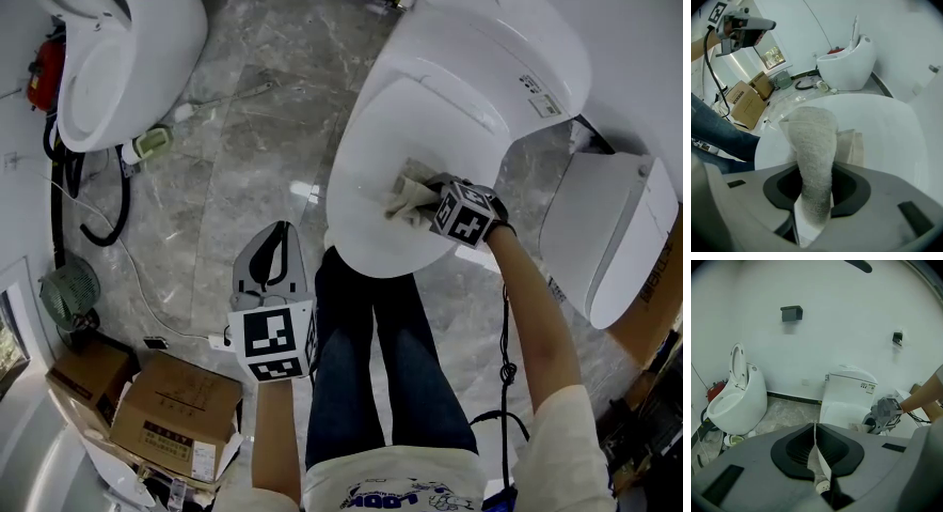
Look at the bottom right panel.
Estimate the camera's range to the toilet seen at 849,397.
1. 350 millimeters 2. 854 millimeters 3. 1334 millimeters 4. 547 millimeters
4
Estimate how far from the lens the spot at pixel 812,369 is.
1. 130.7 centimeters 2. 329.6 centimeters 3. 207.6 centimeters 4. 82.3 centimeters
4
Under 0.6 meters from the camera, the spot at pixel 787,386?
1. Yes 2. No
2
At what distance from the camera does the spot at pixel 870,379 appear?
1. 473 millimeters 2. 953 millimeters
1
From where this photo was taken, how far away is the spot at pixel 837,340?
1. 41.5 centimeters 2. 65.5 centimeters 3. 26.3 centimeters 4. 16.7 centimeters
2
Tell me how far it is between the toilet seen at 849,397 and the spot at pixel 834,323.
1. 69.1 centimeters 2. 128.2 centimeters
1
